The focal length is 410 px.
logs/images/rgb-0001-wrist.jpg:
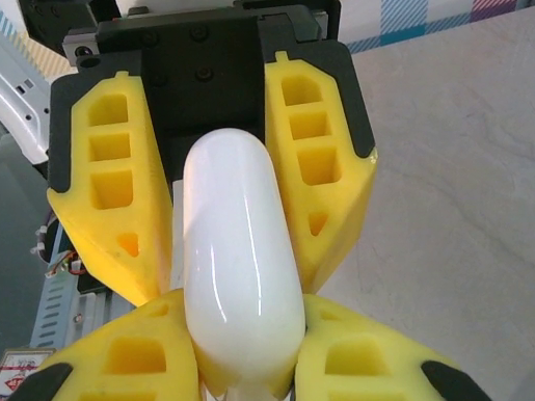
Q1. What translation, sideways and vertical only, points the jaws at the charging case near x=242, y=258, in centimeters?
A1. left by 0.1, up by 2.8

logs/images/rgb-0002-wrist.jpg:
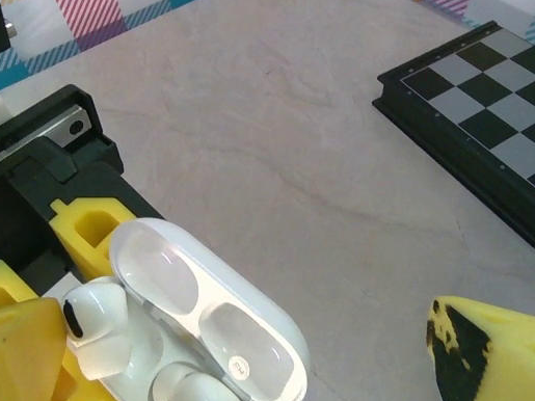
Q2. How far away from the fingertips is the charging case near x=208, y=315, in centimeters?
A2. 1.1

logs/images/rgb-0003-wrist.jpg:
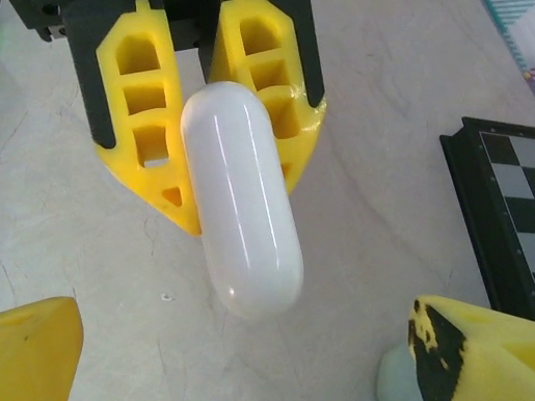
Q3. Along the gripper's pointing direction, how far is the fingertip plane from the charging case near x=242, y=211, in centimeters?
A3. 1.0

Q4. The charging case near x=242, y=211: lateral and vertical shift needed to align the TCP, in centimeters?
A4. left by 0.1, up by 2.3

